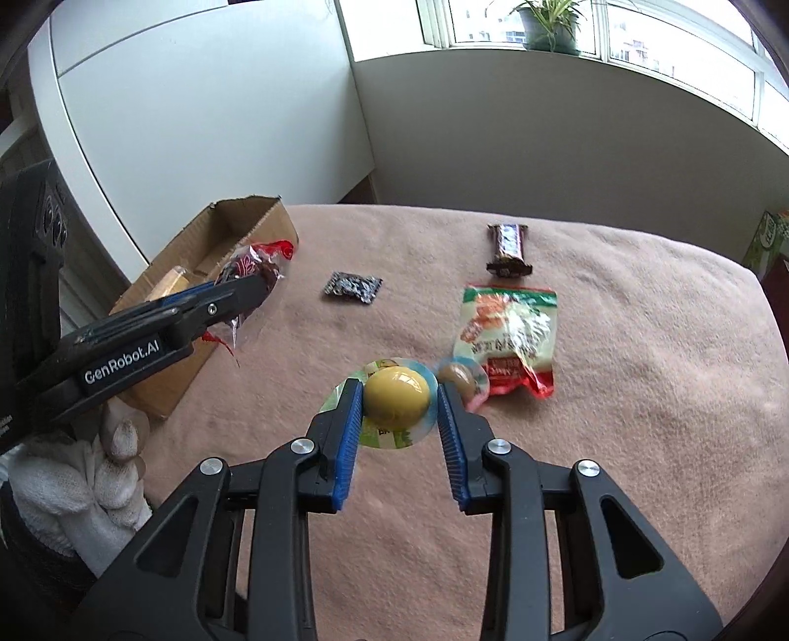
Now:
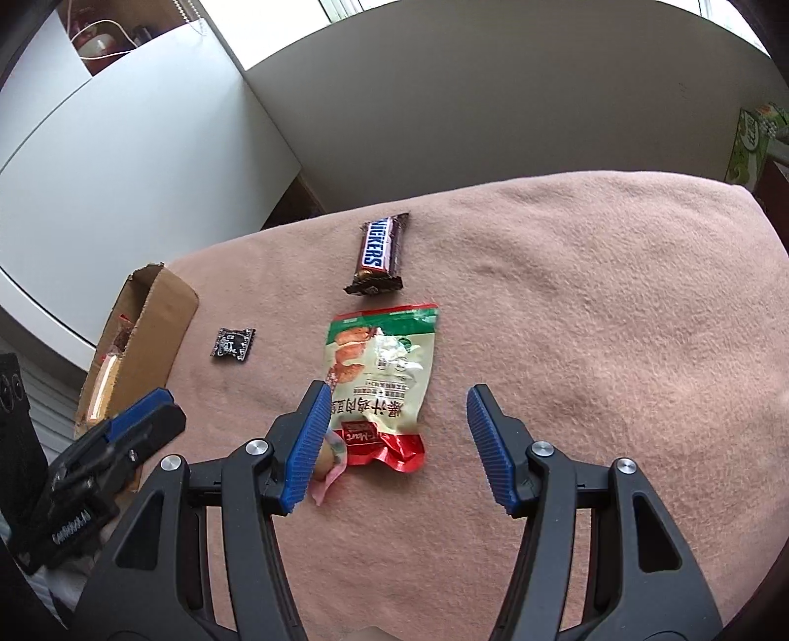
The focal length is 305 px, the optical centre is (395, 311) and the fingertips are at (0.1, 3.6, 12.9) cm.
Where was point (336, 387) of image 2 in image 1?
[482, 332]
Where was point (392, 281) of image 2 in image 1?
[524, 268]
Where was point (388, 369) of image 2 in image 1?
[527, 324]
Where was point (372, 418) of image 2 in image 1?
[520, 355]
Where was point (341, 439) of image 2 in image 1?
[485, 372]
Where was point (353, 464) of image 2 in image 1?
[494, 393]
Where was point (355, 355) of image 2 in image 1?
[499, 312]
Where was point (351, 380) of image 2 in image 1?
[498, 327]
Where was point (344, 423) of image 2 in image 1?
[491, 359]
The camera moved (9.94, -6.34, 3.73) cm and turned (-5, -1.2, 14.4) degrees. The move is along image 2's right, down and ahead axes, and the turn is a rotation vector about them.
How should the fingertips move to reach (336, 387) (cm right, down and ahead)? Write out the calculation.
Same point in image 1: (482, 332)
Lens distortion: small
Corrected for the turn = (482, 332) rotated by (5, 1.2, -14.4) degrees = (488, 282)
Disparity in x = 488 - 336 = 152 px
Pixels from centre = 488 - 395 = 93 px
Depth = (focal length * move right - pixels from centre * move ahead) / disparity = (305 * 9.94 - 93 * 3.73) / 152 = (3031.7 - 346.89) / 152 = 2684.81 / 152 = 17.7 cm
Right of the camera ~ -3.6 cm
Down from the camera ~ 4.6 cm
From the fingertips = (right, down, depth) - fingertips = (-3.6, 4.6, 17.7) - (0.1, 3.6, 12.9) = (-3.7, 1.0, 4.8) cm
If I closed now, would that point be between the fingertips? no
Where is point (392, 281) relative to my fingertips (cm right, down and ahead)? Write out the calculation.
Same point in image 1: (524, 268)
Lens distortion: too large to triangulate
Depth ~ 19.0 cm
Right of the camera = (x - centre x) * depth / focal length = (392 - 395) * 19.0 / 305 = -0.2 cm
Down from the camera = (y - centre y) * depth / focal length = (281 - 311) * 19.0 / 305 = -1.9 cm
From the fingertips = (right, down, depth) - fingertips = (-0.2, -1.9, 19.0) - (0.1, 3.6, 12.9) = (-0.3, -5.5, 6.1) cm
If I closed now, would that point be between the fingertips? no
